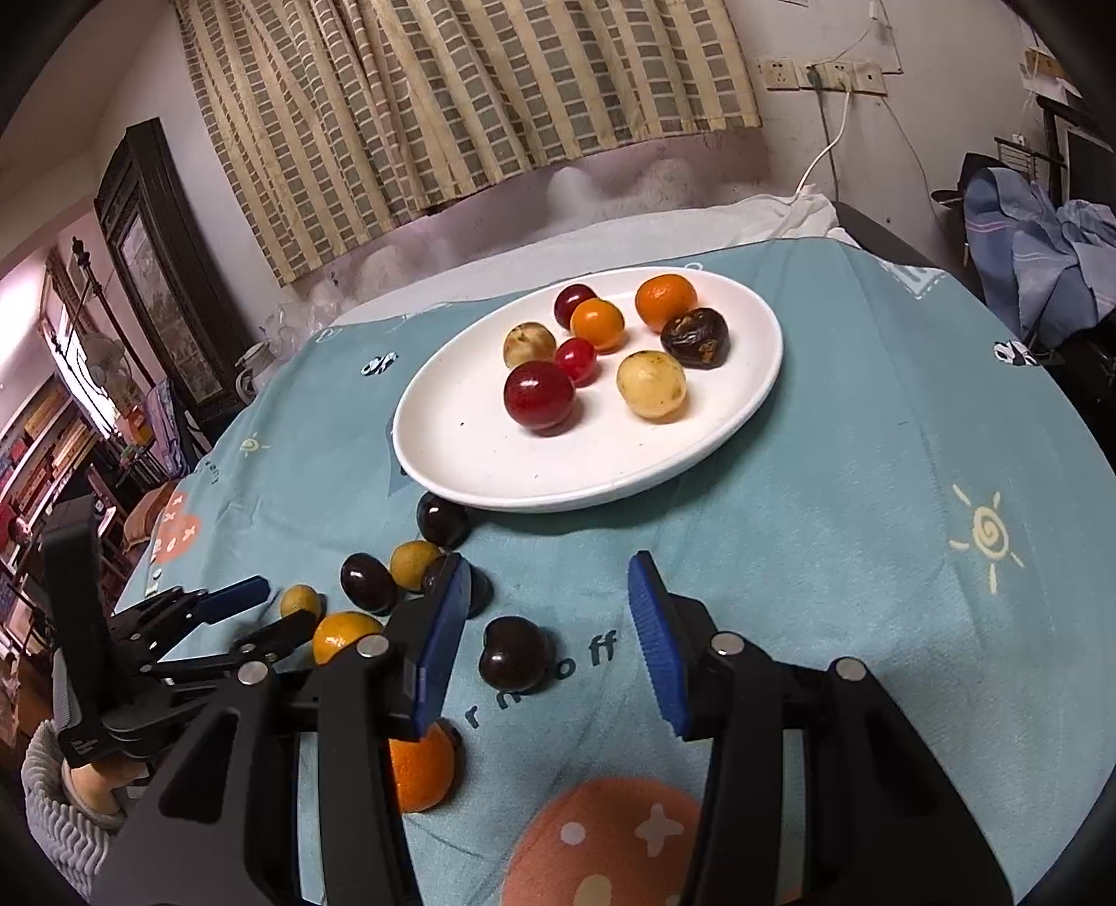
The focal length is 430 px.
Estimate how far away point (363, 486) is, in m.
0.290
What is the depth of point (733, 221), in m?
0.429
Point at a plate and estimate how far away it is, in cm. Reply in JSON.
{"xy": [455, 438], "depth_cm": 28.5}
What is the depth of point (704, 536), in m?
0.175
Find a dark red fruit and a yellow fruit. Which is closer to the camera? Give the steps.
Dark red fruit: at (536, 388), depth: about 24.0 cm
Yellow fruit: at (339, 631), depth: about 16.4 cm
Comparison: 16.4 < 24.0
Closer to the camera: yellow fruit
